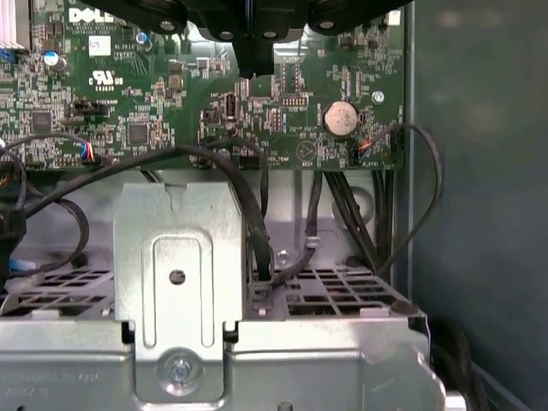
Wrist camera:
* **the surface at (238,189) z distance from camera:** 0.139m
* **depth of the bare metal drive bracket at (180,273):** 0.129m
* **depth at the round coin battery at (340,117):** 0.202m
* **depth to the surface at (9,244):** 0.156m
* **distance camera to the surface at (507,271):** 0.125m
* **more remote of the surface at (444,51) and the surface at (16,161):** the surface at (16,161)
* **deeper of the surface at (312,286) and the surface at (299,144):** the surface at (299,144)
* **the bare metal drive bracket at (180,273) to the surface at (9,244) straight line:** 0.091m
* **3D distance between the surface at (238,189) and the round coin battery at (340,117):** 0.095m
